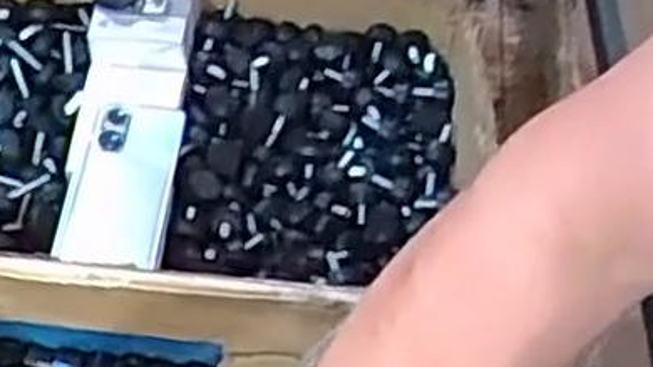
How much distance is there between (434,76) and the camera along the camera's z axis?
102.2cm

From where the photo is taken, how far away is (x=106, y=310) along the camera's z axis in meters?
0.810

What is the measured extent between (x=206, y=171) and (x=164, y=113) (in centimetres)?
6.2

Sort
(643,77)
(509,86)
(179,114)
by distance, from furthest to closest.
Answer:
(509,86), (179,114), (643,77)

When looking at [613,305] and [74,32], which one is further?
[74,32]

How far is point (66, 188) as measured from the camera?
3.123ft

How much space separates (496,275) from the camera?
0.510 meters

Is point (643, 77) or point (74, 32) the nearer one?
point (643, 77)

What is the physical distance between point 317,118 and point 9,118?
261 millimetres

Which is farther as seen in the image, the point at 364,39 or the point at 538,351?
the point at 364,39

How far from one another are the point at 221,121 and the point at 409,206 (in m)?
0.170

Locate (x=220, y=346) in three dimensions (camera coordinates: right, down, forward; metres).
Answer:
(-0.076, 0.115, 0.855)

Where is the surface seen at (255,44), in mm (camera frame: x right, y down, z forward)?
(-61, -120, 1033)

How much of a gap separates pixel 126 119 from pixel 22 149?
0.104m

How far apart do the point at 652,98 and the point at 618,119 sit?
0.60 inches

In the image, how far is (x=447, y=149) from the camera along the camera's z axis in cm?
98.7

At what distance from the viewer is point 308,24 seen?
106.9cm

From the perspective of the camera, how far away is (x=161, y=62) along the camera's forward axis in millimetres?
1000

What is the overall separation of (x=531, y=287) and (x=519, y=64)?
2.305 ft

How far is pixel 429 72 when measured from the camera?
1.026 m

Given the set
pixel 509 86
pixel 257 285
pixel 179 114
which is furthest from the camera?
pixel 509 86

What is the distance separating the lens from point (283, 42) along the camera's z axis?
1043mm

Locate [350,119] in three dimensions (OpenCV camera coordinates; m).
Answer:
(0.020, -0.054, 1.015)
